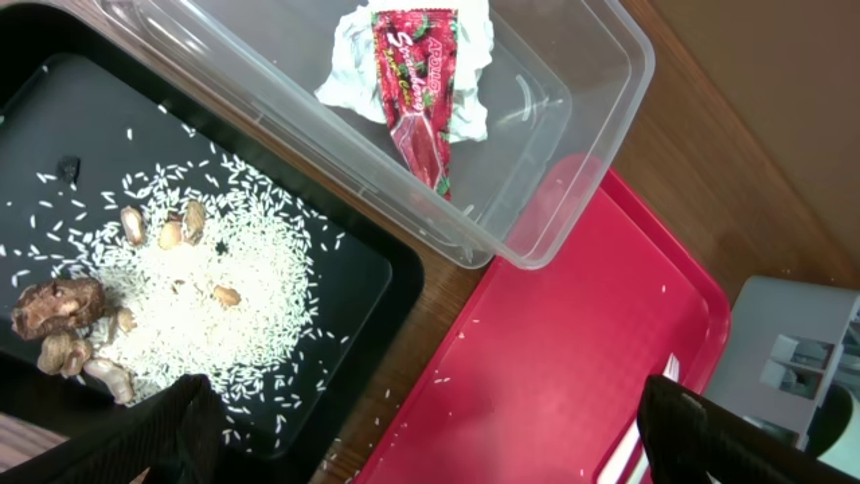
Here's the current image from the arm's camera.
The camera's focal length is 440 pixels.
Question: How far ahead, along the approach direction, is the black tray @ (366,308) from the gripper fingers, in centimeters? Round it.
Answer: 20 centimeters

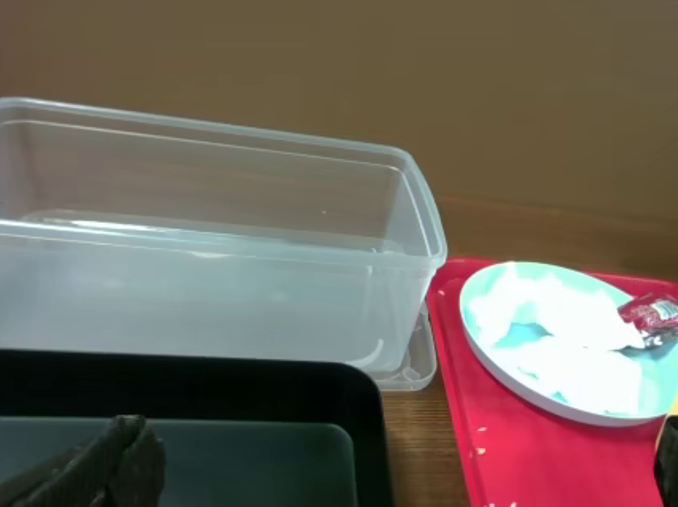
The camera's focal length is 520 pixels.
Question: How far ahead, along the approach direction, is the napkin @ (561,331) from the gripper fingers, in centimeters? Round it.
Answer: 27 centimeters

